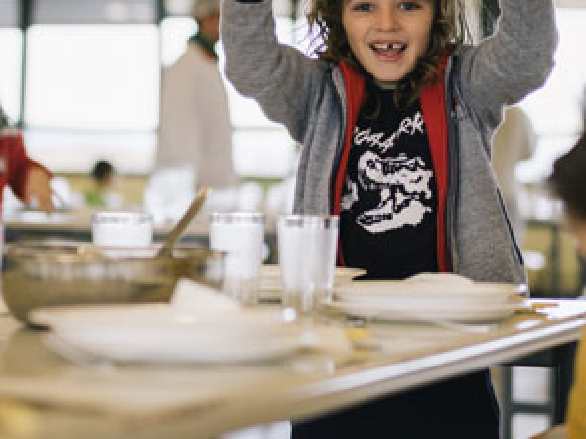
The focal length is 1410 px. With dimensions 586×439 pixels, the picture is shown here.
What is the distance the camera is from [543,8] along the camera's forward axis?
2.04m

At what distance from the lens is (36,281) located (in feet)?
4.59

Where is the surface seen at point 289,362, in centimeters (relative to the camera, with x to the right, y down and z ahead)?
(0, 12, 120)

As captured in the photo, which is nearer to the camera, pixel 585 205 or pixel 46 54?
pixel 585 205

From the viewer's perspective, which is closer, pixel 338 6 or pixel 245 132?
pixel 338 6

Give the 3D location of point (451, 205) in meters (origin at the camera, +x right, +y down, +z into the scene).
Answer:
(0.23, -0.02, 2.07)

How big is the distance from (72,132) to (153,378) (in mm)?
9444

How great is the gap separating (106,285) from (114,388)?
1.22 feet

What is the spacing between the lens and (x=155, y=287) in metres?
1.42

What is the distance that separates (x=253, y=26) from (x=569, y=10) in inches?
314

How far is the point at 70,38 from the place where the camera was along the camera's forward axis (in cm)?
1039

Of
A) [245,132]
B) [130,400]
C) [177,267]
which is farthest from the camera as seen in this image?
[245,132]

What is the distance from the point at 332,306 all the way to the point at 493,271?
55 cm

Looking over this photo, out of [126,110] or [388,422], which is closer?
[388,422]

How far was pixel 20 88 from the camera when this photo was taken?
10.4 metres

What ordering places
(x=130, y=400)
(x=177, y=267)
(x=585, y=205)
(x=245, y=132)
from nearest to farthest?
(x=130, y=400)
(x=585, y=205)
(x=177, y=267)
(x=245, y=132)

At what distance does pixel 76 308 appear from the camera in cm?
130

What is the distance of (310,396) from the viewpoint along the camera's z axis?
107 centimetres

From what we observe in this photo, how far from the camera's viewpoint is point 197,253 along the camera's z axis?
1479 mm

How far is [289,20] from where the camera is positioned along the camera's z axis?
9.94 m

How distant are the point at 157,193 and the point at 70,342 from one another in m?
3.96

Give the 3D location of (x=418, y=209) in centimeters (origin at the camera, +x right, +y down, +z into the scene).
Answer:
(18, -2, 208)

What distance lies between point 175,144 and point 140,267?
3922 millimetres
